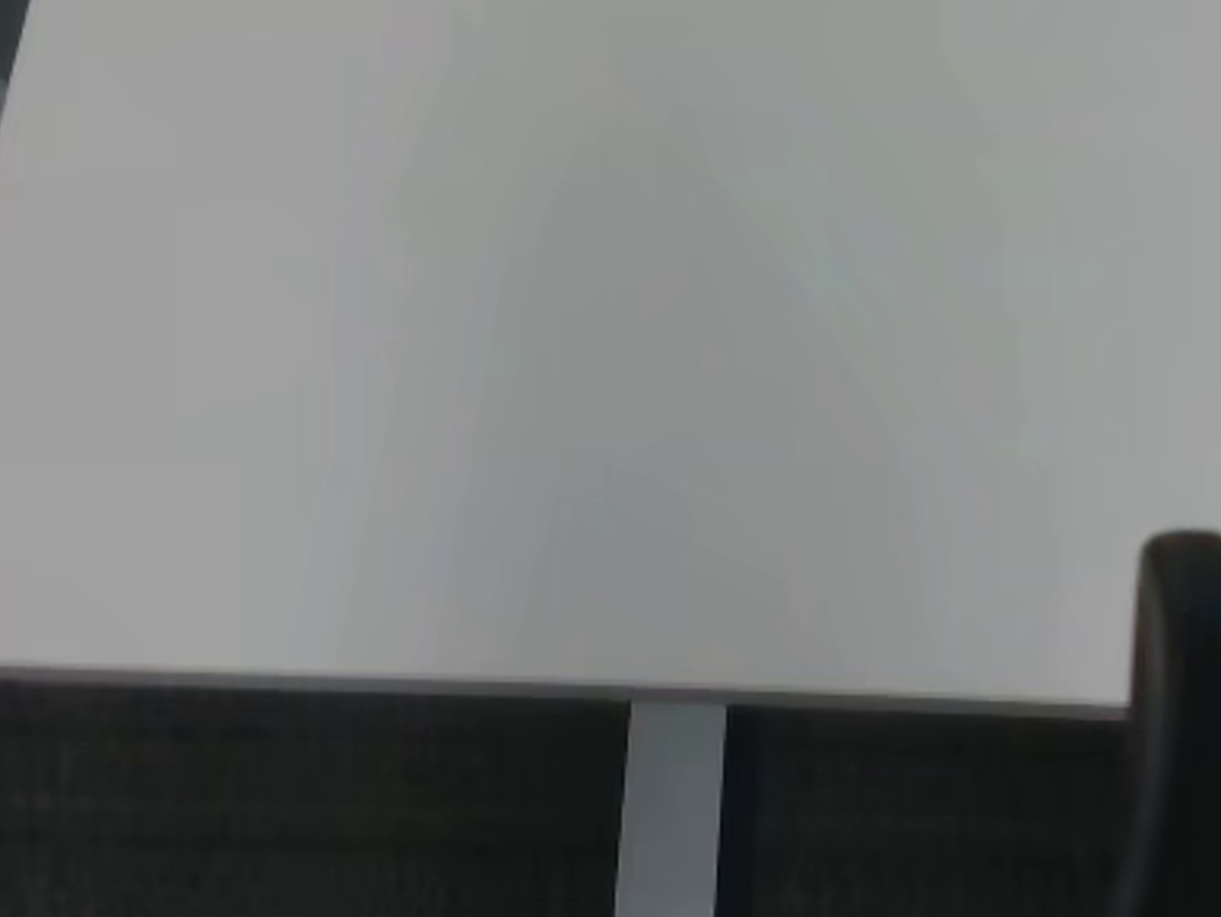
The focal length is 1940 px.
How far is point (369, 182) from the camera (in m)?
0.53
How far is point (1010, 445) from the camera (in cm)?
49.4
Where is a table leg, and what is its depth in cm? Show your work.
Location: (654, 763)
Opposite edges: (624, 833), (719, 838)
Size in pixels = sqrt((719 - 624)^2 + (838 - 833)^2) = 95 px
Physical size: about 6.3 cm
Depth = focal length * physical size / size in pixels = 1940 * 6.3 / 95 = 128.7 cm
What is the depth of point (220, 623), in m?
0.48
